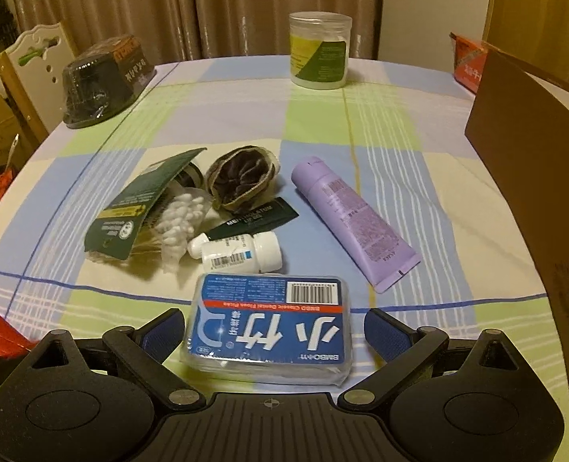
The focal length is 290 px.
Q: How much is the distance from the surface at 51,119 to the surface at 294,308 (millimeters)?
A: 1068mm
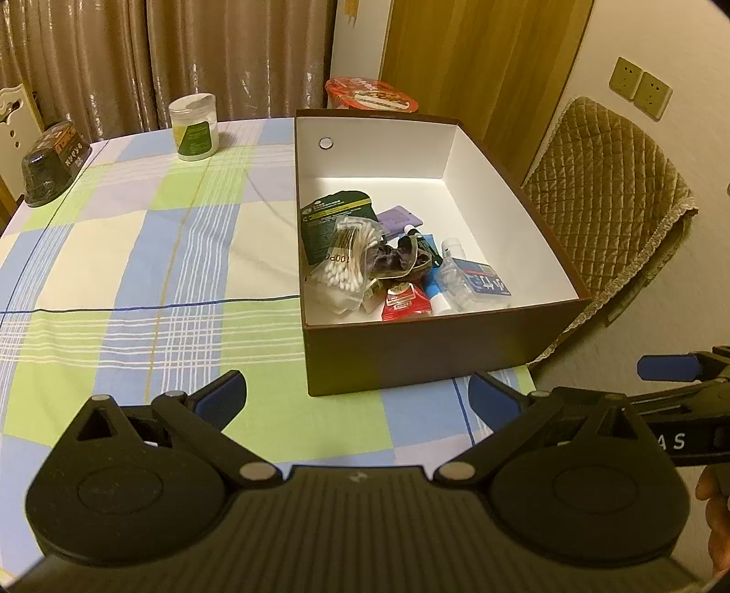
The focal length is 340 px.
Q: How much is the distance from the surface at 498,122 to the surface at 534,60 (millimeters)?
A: 203mm
